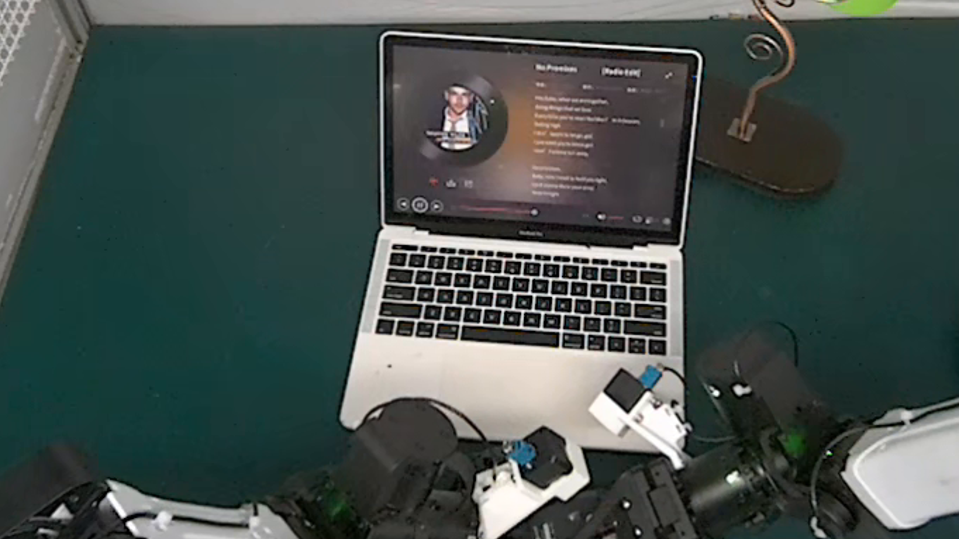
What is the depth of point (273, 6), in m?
1.252
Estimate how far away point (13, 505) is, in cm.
48.0
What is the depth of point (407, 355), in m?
0.961
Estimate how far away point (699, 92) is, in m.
0.974
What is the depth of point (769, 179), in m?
1.074
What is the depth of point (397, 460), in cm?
67.4
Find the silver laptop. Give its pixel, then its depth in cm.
(533, 261), 101.9 cm
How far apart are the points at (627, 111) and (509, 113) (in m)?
0.113
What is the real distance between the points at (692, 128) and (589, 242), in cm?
15.6
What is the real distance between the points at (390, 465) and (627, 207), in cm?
41.9
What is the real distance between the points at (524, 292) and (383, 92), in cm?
23.7
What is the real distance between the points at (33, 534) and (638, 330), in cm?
58.2
